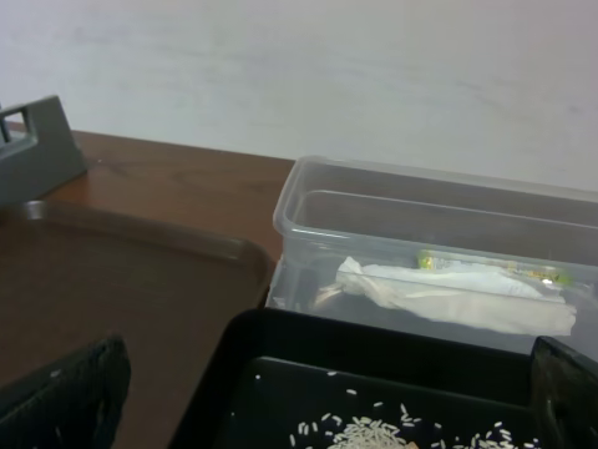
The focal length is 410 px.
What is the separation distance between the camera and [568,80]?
1.647 feet

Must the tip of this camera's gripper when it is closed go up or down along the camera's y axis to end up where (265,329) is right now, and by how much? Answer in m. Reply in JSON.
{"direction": "down", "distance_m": 0.041}

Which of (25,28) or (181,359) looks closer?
(181,359)

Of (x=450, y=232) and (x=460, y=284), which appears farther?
(x=450, y=232)

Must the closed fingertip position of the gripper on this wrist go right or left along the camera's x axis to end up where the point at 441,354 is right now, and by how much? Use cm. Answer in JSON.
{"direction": "right", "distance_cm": 9.3}

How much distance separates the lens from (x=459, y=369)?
10.79 inches

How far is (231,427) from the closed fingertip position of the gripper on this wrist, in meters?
0.19

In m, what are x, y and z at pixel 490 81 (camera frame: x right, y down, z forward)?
(0.255, -0.190, 0.521)

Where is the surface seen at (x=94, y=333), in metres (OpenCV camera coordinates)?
(-0.152, 0.081, 0.310)

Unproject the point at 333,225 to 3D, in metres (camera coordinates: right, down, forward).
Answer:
(0.035, 0.001, 0.403)

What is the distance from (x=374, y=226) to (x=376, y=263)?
5.28 inches

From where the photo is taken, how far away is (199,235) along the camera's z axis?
415mm

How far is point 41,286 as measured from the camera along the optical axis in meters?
0.35

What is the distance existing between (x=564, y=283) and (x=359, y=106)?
35.5cm

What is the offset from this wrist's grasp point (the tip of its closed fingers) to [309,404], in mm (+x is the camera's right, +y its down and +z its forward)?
(2, 86, 174)

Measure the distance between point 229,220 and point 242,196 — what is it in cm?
6.1

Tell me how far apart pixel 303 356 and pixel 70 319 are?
18.3cm

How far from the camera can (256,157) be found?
2.033 feet

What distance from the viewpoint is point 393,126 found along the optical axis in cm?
57.4

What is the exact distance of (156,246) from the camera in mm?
410

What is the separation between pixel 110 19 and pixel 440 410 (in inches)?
24.50

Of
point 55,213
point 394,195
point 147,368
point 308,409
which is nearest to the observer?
point 308,409

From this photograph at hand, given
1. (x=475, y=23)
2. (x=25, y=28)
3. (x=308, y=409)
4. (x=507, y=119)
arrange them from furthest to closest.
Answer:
(x=25, y=28), (x=507, y=119), (x=475, y=23), (x=308, y=409)

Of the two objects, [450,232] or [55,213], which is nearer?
[450,232]

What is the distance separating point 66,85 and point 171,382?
0.54 m

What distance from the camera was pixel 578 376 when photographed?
0.243 feet

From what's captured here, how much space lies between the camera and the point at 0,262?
0.37m
